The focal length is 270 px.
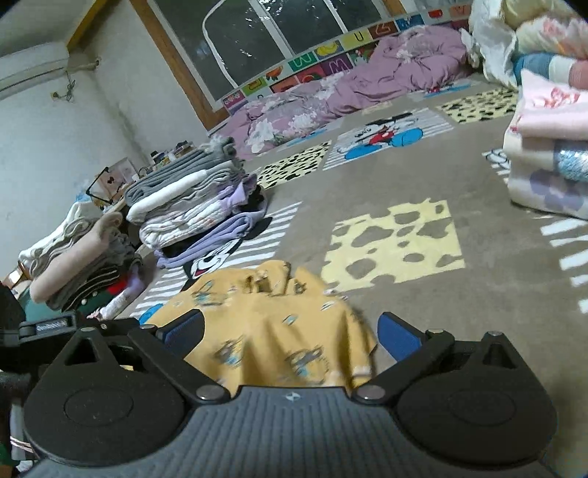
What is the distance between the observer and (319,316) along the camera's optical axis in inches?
7.03

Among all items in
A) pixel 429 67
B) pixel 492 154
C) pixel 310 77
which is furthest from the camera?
pixel 310 77

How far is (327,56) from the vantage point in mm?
1260

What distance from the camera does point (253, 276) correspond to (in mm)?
259

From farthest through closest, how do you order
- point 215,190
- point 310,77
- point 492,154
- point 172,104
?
1. point 172,104
2. point 310,77
3. point 215,190
4. point 492,154

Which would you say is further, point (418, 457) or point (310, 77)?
point (310, 77)

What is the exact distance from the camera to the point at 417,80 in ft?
2.989

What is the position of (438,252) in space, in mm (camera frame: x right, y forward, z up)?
(129, 216, -3)

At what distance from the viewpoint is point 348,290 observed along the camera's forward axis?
0.782ft

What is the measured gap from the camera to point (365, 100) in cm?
105.5

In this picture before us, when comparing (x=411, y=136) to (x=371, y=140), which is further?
(x=371, y=140)

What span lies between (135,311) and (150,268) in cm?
20.1

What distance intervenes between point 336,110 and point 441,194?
1010mm

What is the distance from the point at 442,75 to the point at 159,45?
6.025 ft

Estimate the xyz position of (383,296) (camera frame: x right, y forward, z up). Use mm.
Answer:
(75, 212, -39)

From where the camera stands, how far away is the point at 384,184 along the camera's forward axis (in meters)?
0.369

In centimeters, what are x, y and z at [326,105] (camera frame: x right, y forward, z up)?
(16.6, 115.1, 66.8)

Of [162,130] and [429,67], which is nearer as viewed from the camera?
[429,67]

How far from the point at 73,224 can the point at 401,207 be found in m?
0.574

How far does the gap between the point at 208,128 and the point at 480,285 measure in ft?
6.415

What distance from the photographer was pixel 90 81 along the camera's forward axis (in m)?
1.565

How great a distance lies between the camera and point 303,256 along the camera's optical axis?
31.9 centimetres

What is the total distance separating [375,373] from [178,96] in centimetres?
208.5
